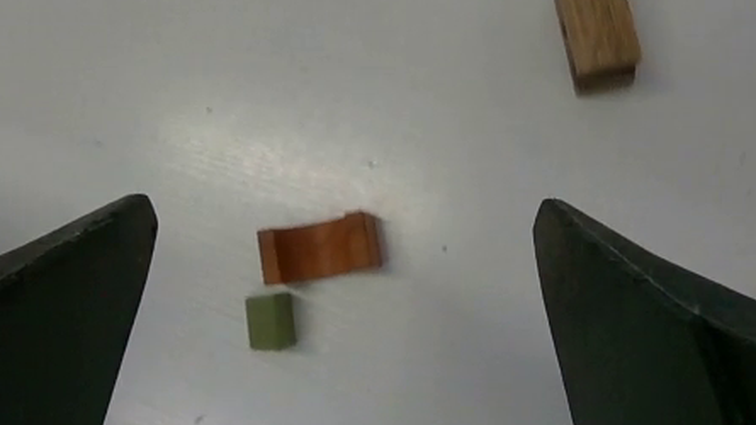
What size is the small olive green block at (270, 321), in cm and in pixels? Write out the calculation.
True size ≈ 3.0 cm
Edges: (268, 294), (273, 349)
Size in pixels = √((273 - 268)² + (349 - 294)²) = 55 px
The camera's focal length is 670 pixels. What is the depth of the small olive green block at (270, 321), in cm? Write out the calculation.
Distance = focal length × true size / size in pixels = 670 × 3.0 / 55 = 36.5 cm
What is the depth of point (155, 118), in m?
0.418
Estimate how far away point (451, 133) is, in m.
0.377
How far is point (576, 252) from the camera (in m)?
0.121
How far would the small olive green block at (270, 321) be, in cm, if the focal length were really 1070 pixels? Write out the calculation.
Distance = focal length × true size / size in pixels = 1070 × 3.0 / 55 = 58.4 cm
